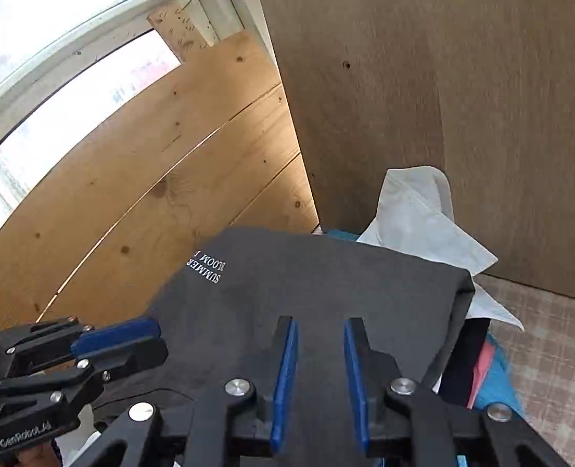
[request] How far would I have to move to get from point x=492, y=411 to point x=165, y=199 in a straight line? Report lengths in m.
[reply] They're about 0.303 metres apart.
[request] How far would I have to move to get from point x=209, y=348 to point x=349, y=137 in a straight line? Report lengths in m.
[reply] They're about 0.239 metres apart.
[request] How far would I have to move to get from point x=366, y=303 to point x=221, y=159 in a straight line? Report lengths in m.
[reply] They're about 0.224 metres apart.
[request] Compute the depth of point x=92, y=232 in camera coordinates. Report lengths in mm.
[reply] I'd estimate 269 millimetres.
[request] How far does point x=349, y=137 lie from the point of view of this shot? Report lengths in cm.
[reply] Looks like 31.4 centimetres.
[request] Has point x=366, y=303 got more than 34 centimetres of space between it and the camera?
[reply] No
